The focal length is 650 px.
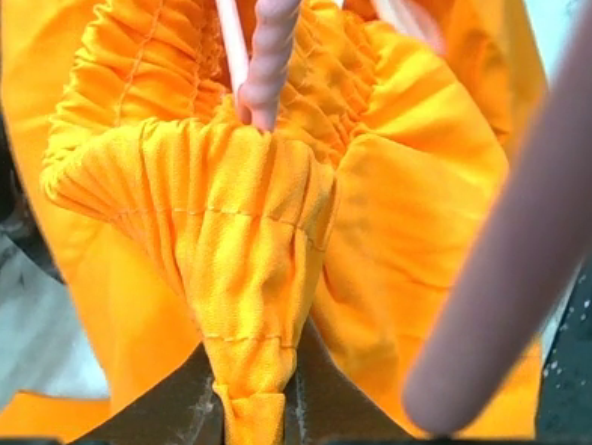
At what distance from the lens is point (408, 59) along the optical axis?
0.179 m

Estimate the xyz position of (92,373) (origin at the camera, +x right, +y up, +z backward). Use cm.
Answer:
(-11.1, -8.2, -35.3)

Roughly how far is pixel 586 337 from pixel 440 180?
21.8cm

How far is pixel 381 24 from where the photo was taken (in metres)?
0.182

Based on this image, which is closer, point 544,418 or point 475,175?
point 475,175

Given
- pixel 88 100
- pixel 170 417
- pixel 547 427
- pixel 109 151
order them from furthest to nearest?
1. pixel 547 427
2. pixel 88 100
3. pixel 109 151
4. pixel 170 417

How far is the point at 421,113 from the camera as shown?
7.00 inches

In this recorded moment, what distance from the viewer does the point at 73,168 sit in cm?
11.5

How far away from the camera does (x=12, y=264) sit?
0.389 meters

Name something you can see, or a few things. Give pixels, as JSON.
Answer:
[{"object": "thin pink hanger", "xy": [223, 0]}]

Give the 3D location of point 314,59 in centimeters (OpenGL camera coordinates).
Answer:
(0.5, 4.1, -16.8)

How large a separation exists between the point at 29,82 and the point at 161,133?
8.6cm

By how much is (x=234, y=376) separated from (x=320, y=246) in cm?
2.7

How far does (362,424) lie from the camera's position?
80 mm

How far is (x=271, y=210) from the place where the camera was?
0.329ft

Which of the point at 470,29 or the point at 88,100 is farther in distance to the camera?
the point at 470,29

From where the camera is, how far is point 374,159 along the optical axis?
0.567 feet
